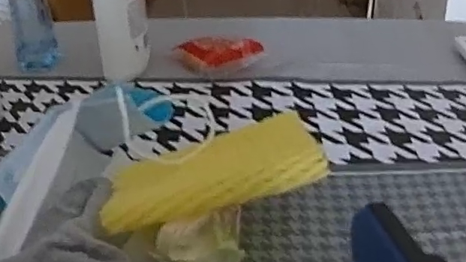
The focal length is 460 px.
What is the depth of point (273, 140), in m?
0.233
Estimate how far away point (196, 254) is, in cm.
21.1
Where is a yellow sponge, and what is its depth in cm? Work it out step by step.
Position in the image: (272, 155)
Edge pixels: (100, 215), (316, 141)
Size in the image = sqrt((316 - 100)^2 + (215 - 141)^2) = 228 px
Real size: about 11.4 cm
Distance from the camera = focal length * real size / size in the image = 460 * 11.4 / 228 = 23.0 cm
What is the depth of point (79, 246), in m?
0.208
